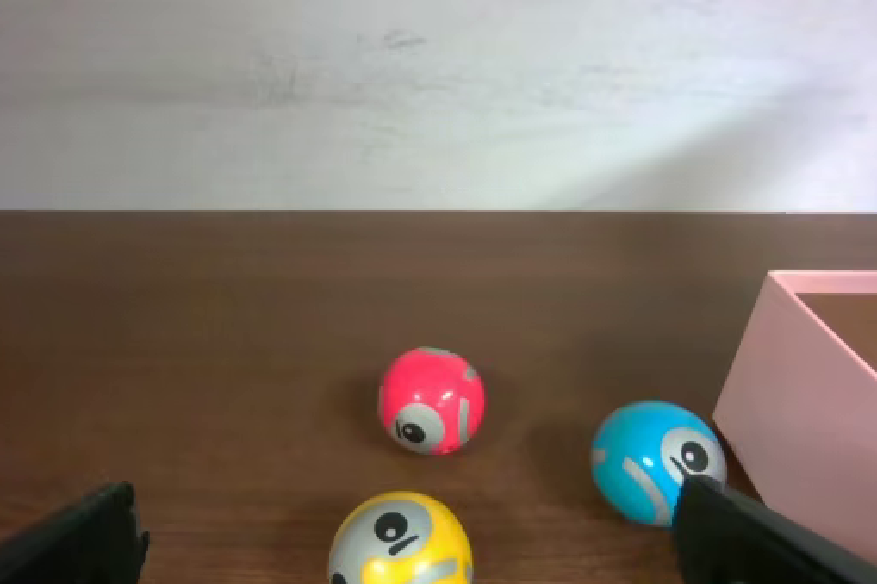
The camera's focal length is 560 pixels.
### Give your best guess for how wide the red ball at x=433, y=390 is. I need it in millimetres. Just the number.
55

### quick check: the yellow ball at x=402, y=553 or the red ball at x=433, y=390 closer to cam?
yellow ball

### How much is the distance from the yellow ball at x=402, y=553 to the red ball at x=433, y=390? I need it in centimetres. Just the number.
10.1

